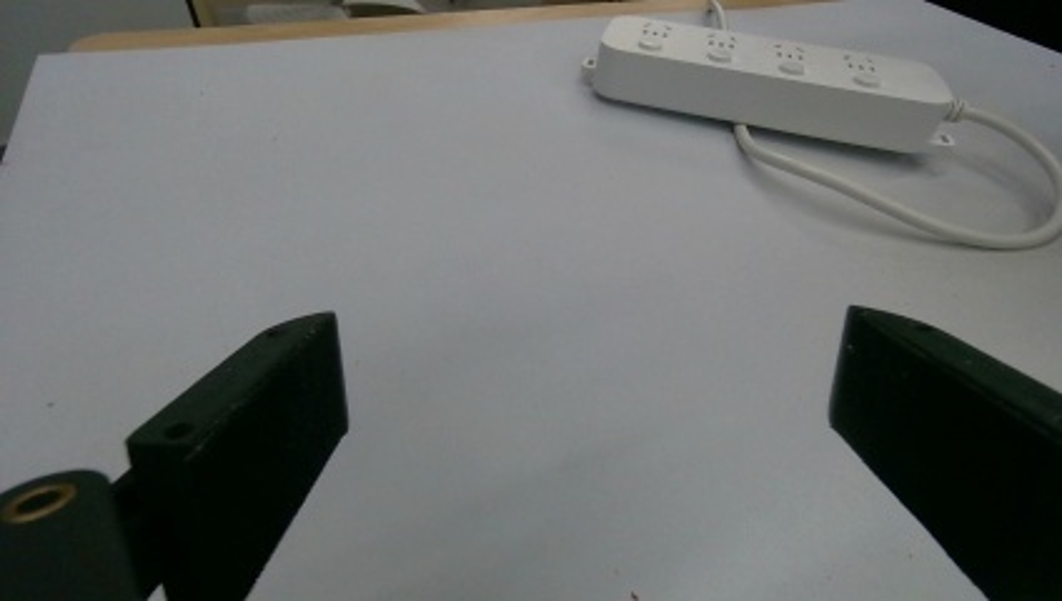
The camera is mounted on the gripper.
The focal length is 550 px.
Prompt: Width across the power strip at pixel (825, 93), please. Report lengths in inches. No need to be exact. Tell me briefly.
Response: It measures about 2 in.

Prompt: Compute the depth of the power strip at pixel (825, 93) in camera coordinates. Report lengths in inches. No need to be exact. Tell me briefly.
Response: The power strip at pixel (825, 93) sits about 12 in away.

Prompt: What is the length of the power strip at pixel (825, 93) at its widest or tallest, whichever is longer? Report lengths in inches. No need to be exact. Tell me briefly.
Response: 8 in.

